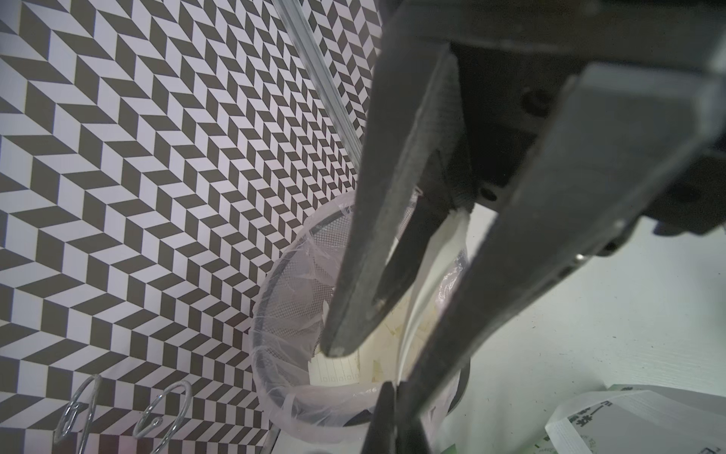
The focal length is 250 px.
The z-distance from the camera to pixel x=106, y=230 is 0.282m.
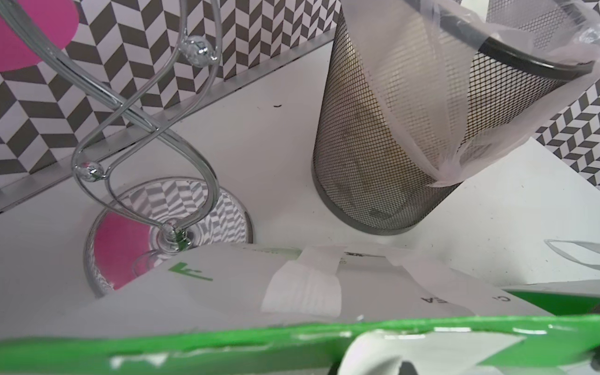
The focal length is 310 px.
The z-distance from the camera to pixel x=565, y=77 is 0.177m.
